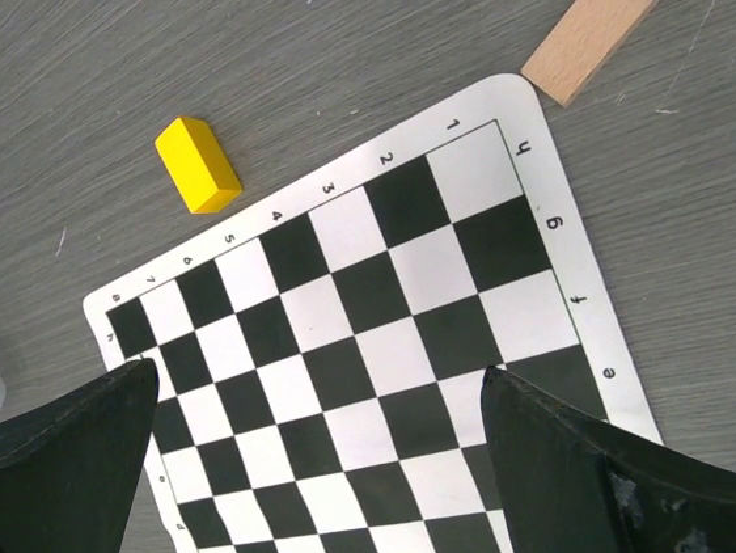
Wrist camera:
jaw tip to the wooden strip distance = 19.3 cm
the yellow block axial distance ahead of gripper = 19.8 cm
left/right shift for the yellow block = 7.8 cm to the left
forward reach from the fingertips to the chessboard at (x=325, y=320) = 12.4 cm
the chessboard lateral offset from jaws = 0.2 cm to the right
